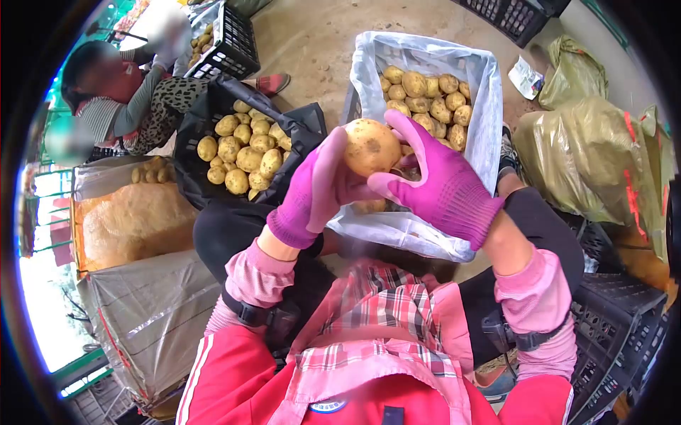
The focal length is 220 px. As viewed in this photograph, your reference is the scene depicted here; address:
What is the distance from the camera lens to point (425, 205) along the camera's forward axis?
0.610 feet

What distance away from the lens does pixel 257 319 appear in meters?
0.272

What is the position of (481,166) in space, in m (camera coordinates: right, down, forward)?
(0.273, -0.131, 0.382)

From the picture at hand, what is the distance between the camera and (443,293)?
390 mm

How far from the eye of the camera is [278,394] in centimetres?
16.7

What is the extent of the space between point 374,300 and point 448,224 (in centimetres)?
28.1

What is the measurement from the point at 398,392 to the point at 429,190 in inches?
9.03

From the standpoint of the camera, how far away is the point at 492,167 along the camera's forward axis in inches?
13.90

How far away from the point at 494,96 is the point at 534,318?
42.9 centimetres

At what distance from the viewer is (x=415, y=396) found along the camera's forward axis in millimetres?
188

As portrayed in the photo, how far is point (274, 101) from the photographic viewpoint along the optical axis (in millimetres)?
747

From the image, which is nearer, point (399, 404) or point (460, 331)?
point (399, 404)

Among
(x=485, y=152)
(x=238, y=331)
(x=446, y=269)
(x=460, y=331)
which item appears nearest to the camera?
(x=238, y=331)

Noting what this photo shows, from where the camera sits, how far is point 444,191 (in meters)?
0.176

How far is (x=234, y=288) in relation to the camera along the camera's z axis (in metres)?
0.262

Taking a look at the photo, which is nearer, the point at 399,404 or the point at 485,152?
the point at 399,404

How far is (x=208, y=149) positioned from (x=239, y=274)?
2.119ft

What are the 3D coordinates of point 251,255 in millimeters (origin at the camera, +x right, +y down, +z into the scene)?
(-124, 33, 254)

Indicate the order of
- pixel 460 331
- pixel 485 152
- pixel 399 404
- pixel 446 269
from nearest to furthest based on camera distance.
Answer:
pixel 399 404 → pixel 460 331 → pixel 485 152 → pixel 446 269

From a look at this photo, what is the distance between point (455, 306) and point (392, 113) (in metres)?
0.319

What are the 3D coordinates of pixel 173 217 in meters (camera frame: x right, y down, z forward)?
(-0.547, -0.036, 0.508)

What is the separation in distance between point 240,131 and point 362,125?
2.075 ft

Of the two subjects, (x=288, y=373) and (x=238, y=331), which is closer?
(x=288, y=373)
